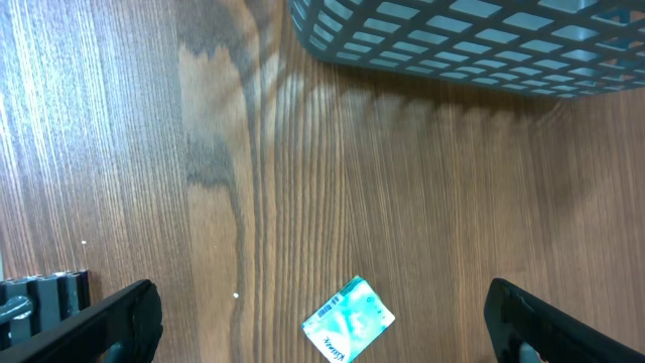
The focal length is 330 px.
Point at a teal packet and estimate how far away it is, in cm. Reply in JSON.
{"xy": [353, 319], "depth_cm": 30.7}
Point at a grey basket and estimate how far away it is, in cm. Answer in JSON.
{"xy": [558, 48], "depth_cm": 21.9}
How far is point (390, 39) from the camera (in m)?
0.235
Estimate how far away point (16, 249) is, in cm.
26.2
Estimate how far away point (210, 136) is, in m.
0.302
